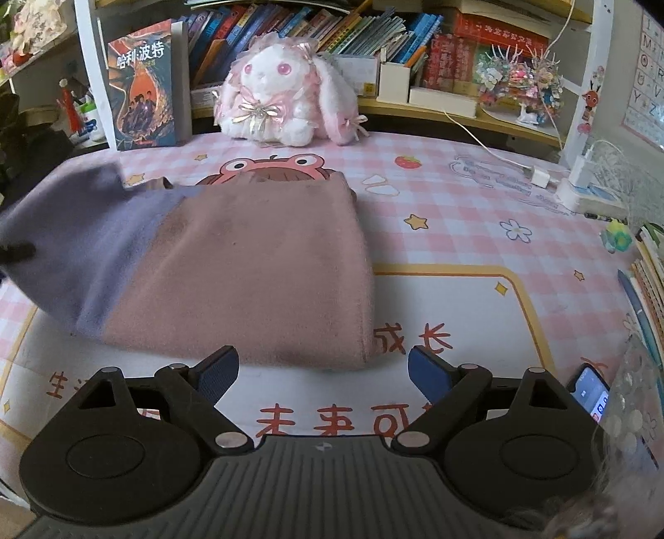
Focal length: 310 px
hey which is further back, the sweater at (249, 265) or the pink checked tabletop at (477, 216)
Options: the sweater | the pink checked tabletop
the pink checked tabletop
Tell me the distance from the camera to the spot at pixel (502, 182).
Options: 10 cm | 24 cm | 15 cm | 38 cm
38 cm
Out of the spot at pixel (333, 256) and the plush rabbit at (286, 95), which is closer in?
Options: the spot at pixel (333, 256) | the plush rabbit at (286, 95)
the spot at pixel (333, 256)
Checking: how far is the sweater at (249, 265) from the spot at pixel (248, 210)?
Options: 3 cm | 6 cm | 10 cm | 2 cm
6 cm
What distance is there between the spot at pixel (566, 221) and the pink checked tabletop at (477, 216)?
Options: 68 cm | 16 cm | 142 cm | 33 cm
16 cm
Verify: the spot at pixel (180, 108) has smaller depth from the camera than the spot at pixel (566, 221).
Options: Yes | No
No
